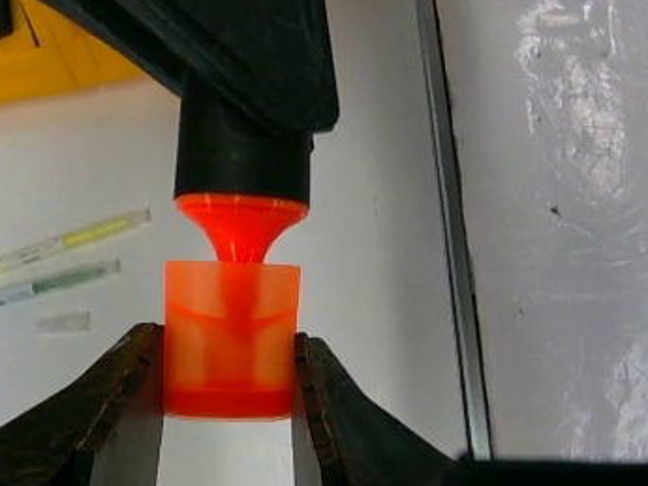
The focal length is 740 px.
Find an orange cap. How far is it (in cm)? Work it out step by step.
Location: (230, 312)
Endpoints: (228, 419), (233, 264)
Span in pixels = √((233 - 228)² + (419 - 264)²) = 155 px
Real span ≈ 2.9 cm
Depth = focal length · real span / span in pixels = 740 · 2.9 / 155 = 13.8 cm
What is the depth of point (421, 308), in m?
0.388
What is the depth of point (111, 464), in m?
0.085
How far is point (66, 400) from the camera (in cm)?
10.4
